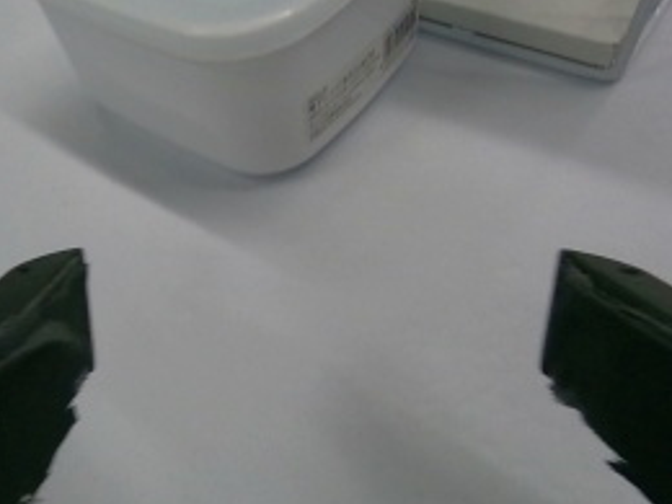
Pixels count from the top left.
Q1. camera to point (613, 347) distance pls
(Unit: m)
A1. 0.084

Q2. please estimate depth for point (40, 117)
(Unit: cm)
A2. 22.6

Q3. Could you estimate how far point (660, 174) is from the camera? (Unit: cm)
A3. 19.1

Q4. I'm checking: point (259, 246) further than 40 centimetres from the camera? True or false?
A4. False

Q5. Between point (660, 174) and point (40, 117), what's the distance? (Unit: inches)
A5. 9.2

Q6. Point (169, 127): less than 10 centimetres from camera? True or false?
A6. False

